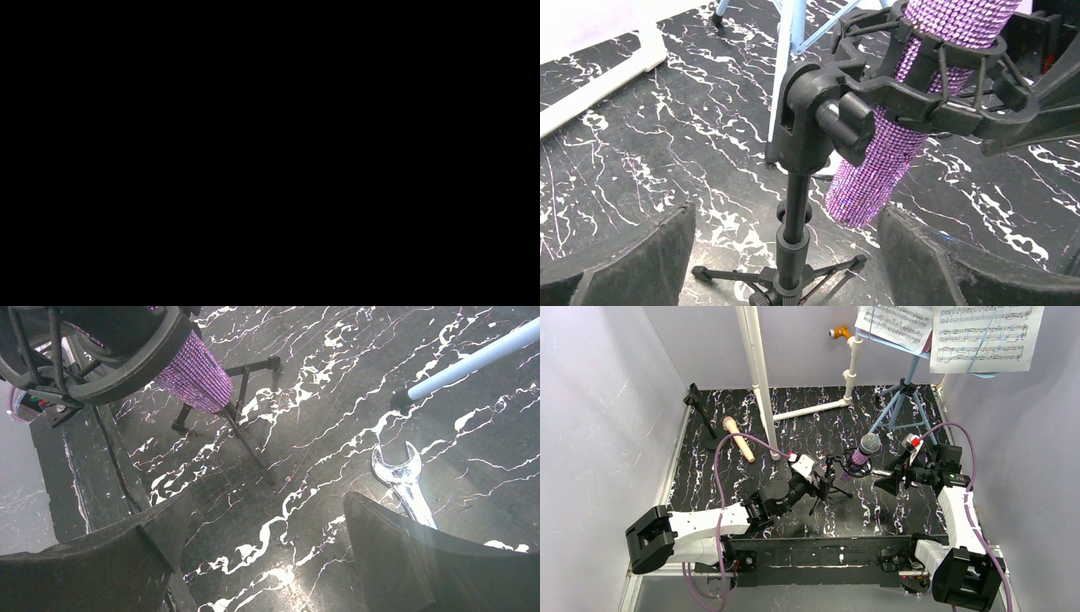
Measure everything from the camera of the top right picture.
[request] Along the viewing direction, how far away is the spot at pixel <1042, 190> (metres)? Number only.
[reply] 0.435
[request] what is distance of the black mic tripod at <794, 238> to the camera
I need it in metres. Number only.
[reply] 0.180
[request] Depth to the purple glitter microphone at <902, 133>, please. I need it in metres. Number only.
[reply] 0.166
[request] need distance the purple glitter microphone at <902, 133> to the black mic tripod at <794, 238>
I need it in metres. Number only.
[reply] 0.077
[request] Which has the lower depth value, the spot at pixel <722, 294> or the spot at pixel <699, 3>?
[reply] spot at pixel <722, 294>
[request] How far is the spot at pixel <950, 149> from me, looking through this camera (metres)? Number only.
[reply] 0.468
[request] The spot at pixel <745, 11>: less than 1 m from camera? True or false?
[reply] true
